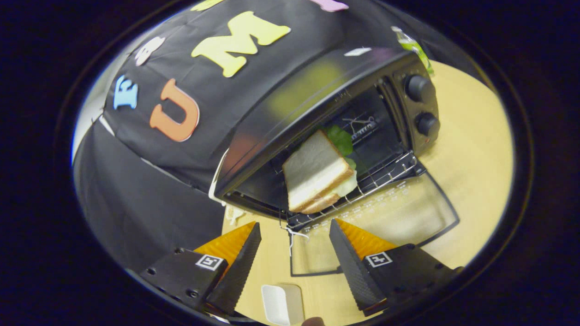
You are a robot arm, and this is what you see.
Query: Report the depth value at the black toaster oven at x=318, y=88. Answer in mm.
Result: 138 mm.
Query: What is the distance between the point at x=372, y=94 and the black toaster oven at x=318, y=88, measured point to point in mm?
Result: 67 mm.
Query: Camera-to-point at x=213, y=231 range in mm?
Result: 757 mm.
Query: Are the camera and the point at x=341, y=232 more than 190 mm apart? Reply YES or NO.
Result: NO.
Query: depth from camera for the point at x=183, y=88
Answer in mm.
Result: 436 mm.
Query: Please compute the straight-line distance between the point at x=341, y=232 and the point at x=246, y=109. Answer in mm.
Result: 564 mm.
